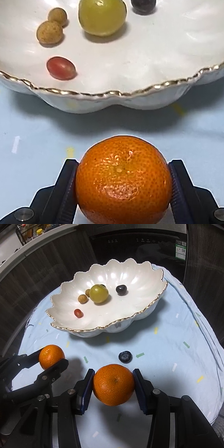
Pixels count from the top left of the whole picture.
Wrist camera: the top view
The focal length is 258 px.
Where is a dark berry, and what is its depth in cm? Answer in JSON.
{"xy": [143, 1], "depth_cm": 26.9}
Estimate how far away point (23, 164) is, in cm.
18.6
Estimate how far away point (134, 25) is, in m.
0.27
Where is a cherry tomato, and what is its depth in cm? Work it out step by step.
Position in the image: (61, 68)
Edges: (49, 73), (73, 64)
Size in pixels = √((73 - 49)² + (73 - 64)²) = 26 px
Real size ≈ 2.3 cm
Depth = focal length · real size / size in pixels = 258 · 2.3 / 26 = 22.8 cm
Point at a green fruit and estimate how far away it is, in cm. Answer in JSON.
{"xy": [102, 13], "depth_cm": 23.2}
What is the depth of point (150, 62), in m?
0.23
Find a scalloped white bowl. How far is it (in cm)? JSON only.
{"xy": [210, 76], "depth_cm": 16.6}
